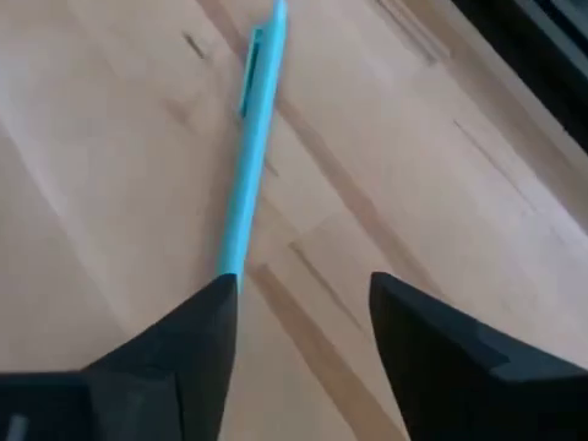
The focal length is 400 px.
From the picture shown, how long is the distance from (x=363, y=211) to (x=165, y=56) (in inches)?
3.68

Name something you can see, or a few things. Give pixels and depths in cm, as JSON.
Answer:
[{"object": "clip", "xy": [251, 70], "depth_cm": 14.3}]

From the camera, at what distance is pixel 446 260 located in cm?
14.2

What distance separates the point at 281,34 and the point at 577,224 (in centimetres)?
13.1

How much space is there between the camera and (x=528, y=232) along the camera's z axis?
149mm

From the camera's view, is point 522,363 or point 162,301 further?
point 162,301

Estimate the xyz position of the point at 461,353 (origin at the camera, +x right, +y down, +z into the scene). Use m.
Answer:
(0.027, 0.022, 0.066)

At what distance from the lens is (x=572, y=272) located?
14.8 cm

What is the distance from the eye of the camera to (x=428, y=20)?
167 mm

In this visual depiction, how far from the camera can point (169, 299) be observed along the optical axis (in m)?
0.126

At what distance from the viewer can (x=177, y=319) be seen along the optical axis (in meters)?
0.074

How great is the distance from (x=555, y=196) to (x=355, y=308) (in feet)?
0.293

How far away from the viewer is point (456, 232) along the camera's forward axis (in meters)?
0.145

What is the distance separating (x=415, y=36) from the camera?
16.4 centimetres

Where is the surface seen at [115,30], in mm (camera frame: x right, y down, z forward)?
(-68, -73, 147)

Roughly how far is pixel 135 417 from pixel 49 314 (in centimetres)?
9.7

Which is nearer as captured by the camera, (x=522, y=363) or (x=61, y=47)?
(x=522, y=363)

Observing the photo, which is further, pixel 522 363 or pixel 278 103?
pixel 278 103
